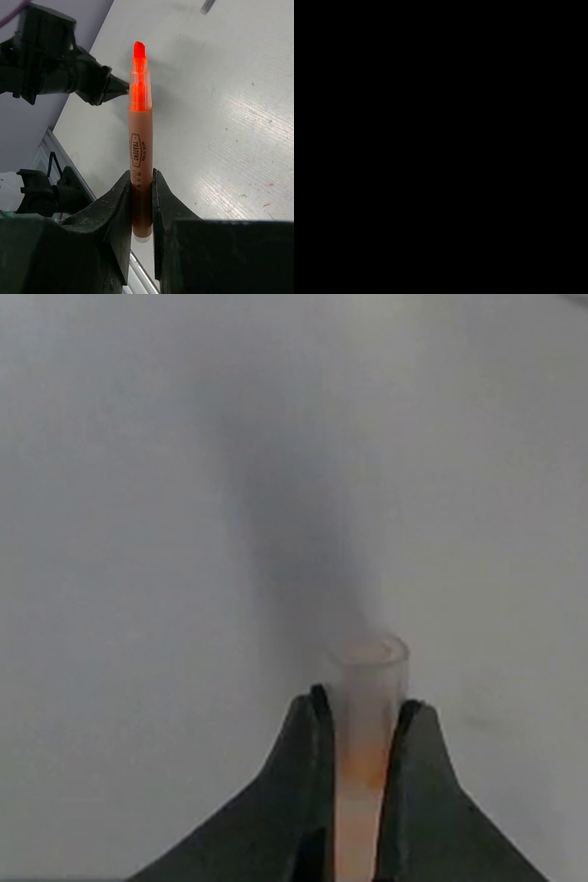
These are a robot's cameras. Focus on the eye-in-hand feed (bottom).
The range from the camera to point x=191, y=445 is 15 cm.
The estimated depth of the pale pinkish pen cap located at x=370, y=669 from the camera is 16 cm.
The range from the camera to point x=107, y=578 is 16 cm.
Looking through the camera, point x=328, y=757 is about 12 cm away.
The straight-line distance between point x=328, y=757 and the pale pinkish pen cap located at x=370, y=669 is 5 cm.
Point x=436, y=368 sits 15 cm from the camera.
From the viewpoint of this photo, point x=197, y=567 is 16 cm away.
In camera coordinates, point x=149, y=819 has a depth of 18 cm.
